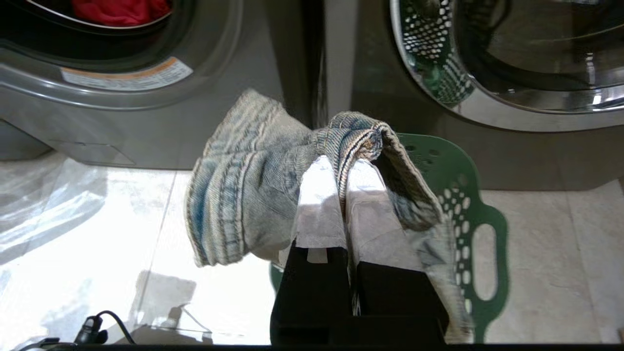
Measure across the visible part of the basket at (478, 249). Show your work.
True size ≈ 25.7 cm
Endpoints: (436, 137), (501, 311)
Size in pixels = √((501 − 436)² + (311 − 137)²) = 186 px
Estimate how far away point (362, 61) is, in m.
0.44
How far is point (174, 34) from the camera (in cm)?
45.6
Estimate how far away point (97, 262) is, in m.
0.75
